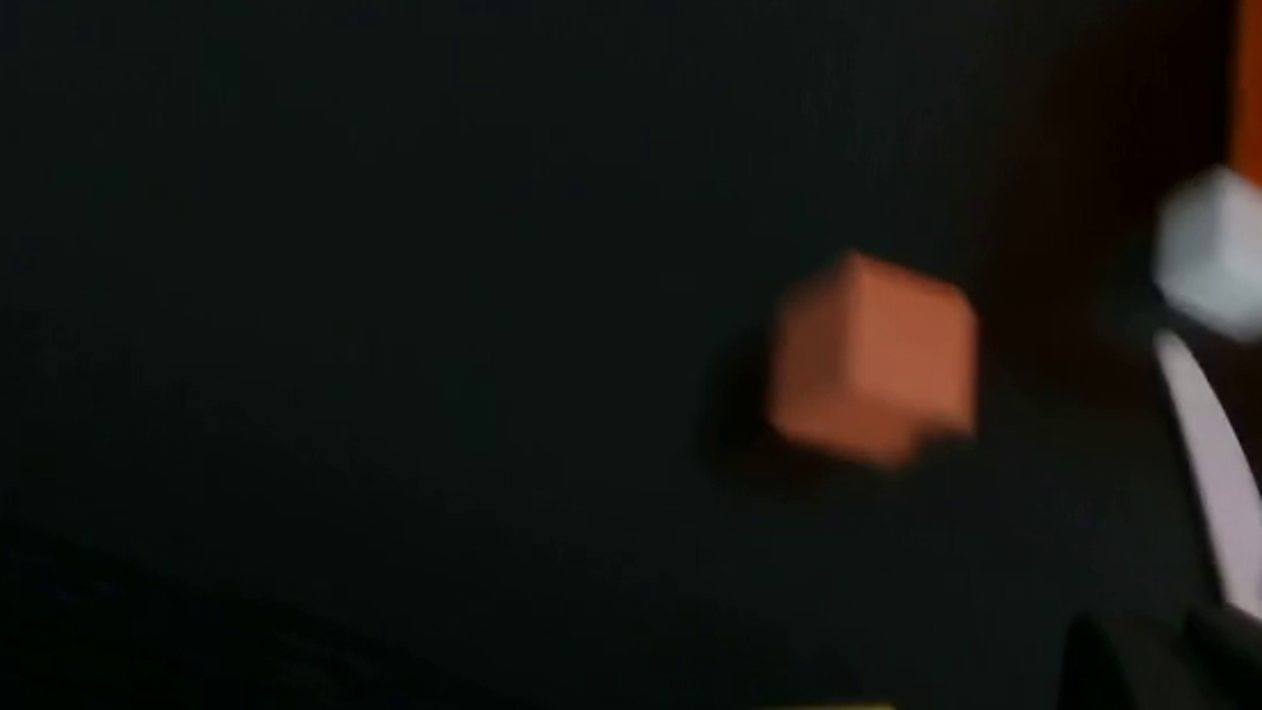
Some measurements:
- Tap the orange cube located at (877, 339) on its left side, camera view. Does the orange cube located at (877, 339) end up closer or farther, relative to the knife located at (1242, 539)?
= closer
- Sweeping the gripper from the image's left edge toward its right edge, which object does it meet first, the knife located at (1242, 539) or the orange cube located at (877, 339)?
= the orange cube
